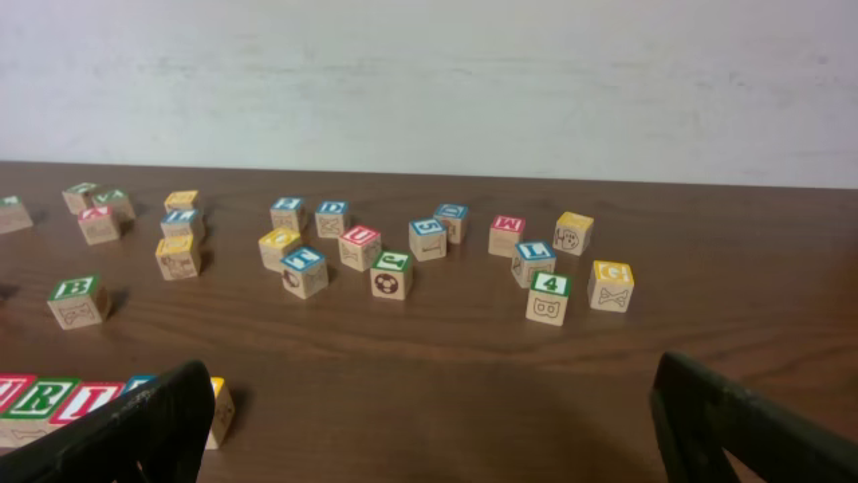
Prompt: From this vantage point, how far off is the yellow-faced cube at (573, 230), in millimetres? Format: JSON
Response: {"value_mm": 439}

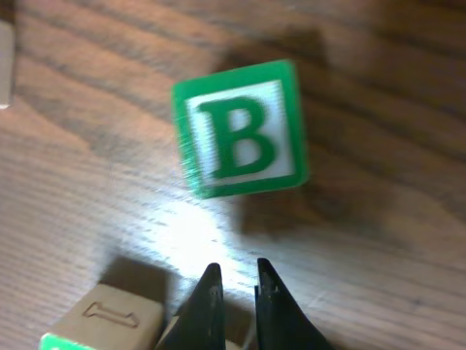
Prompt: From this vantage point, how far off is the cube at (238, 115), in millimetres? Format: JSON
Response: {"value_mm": 76}

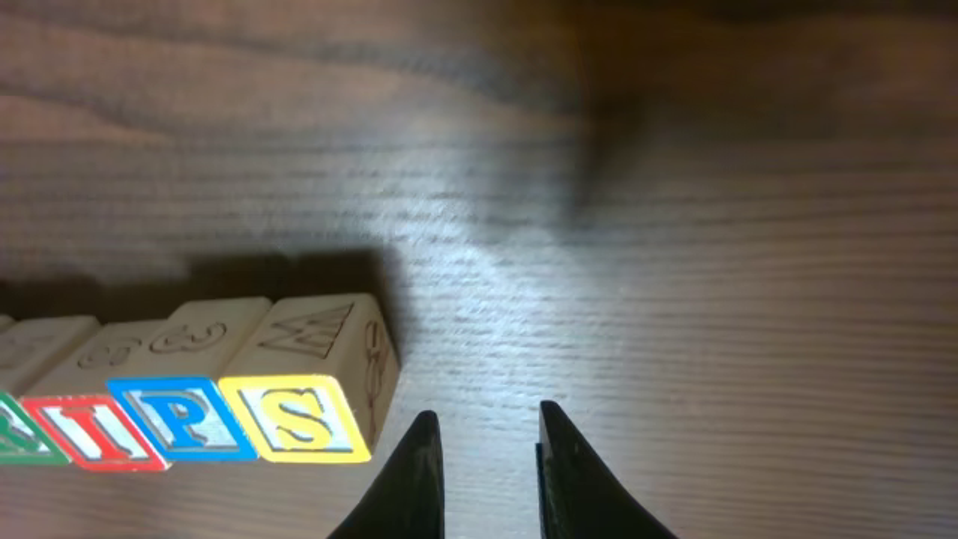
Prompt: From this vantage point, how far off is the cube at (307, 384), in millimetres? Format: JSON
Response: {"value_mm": 107}

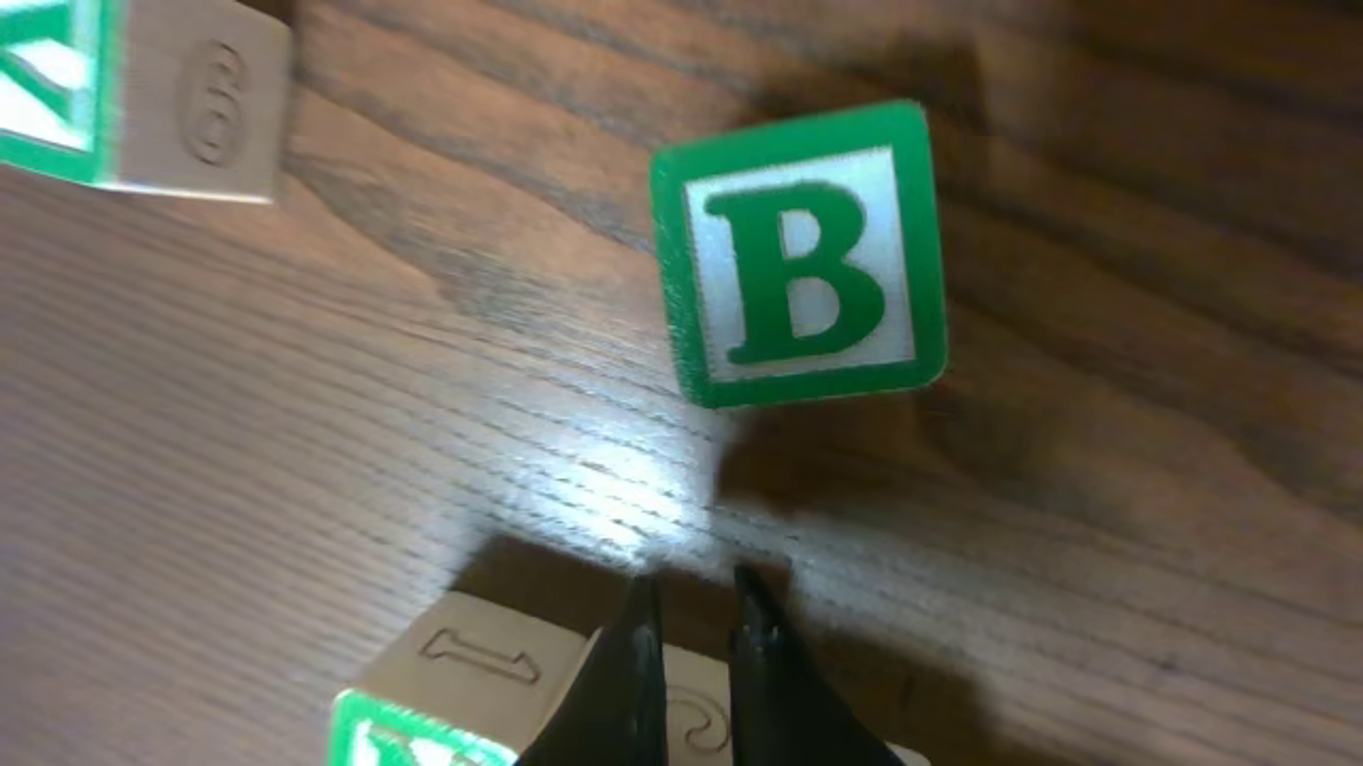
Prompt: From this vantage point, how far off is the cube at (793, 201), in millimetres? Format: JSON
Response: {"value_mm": 75}

